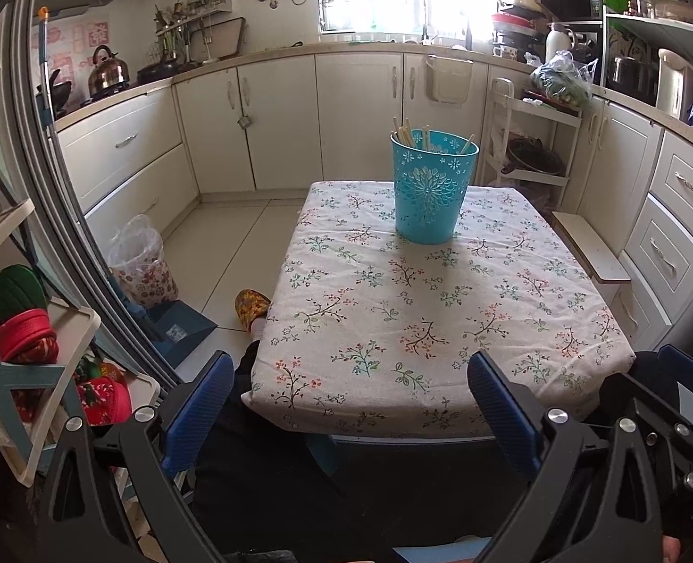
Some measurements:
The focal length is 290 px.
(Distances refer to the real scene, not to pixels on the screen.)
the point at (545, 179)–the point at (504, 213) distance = 70.2 centimetres
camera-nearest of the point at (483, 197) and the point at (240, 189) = the point at (483, 197)
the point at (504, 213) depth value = 52.8 centimetres
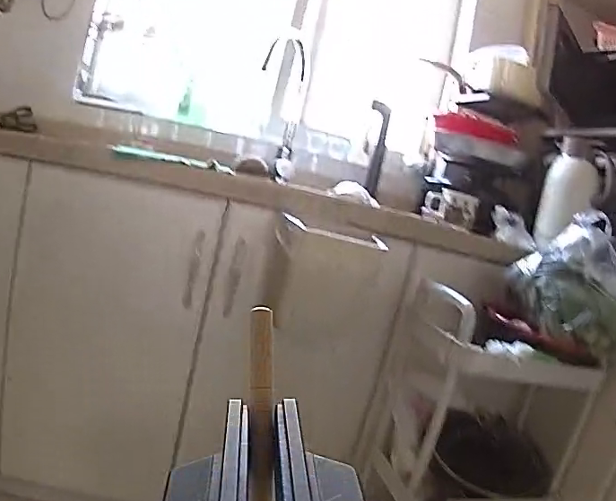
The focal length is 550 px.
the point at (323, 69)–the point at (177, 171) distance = 81.9 centimetres
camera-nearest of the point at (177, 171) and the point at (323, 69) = the point at (177, 171)
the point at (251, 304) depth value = 102.1 centimetres
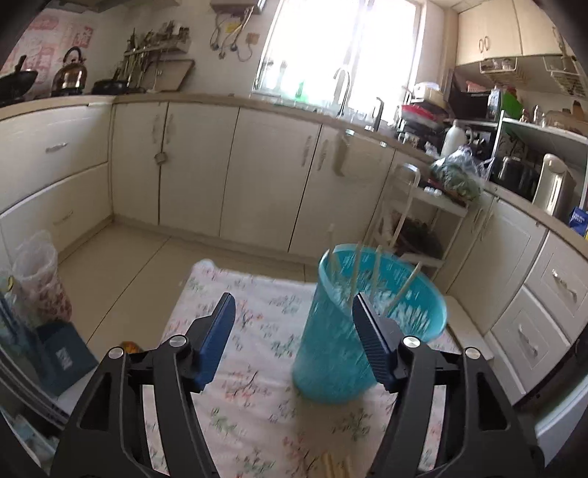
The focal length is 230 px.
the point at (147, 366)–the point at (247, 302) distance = 28.5 centimetres
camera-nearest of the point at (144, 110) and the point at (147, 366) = the point at (147, 366)
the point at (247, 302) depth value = 34.1 centimetres
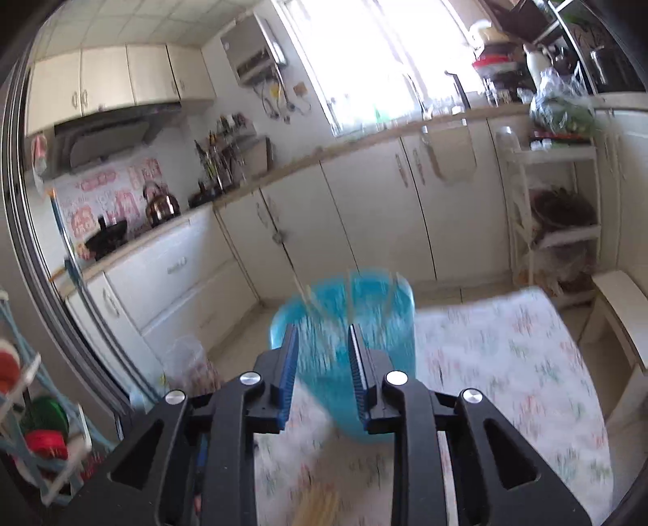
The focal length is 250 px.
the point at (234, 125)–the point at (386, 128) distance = 125.1 centimetres
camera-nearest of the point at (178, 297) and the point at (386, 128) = the point at (386, 128)
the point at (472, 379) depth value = 24.5 centimetres
